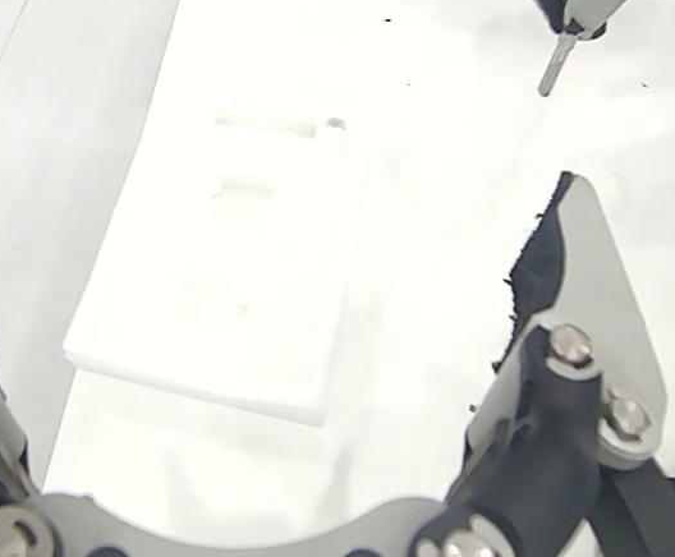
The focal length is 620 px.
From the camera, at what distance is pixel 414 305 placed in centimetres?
51.5

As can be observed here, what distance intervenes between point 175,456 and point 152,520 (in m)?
0.043

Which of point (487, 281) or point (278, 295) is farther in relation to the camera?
point (487, 281)

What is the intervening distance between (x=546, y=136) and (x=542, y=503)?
1.796 ft

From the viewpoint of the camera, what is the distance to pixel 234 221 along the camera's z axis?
0.503 meters

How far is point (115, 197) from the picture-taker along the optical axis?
3.979 feet

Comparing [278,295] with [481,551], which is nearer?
[481,551]

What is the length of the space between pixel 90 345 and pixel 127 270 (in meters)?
0.064

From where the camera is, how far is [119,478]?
45.8 centimetres

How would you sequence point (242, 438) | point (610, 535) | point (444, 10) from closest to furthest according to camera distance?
point (610, 535), point (242, 438), point (444, 10)

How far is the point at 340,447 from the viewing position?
1.557 ft

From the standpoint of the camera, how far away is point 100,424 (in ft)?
1.542

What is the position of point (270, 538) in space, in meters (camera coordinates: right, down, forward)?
(-0.047, 0.174, 0.451)

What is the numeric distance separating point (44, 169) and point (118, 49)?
357mm

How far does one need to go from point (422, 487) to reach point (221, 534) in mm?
141

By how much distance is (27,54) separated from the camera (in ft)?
4.428

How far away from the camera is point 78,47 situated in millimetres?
1355

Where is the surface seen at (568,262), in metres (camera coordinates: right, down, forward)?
(0.037, -0.003, 0.107)

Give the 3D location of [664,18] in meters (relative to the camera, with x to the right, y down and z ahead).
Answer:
(0.338, -0.264, 0.632)

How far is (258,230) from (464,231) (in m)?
0.175

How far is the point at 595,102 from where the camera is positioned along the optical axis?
0.591 metres

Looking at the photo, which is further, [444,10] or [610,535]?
[444,10]

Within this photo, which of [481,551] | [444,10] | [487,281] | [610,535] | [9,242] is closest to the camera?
[481,551]
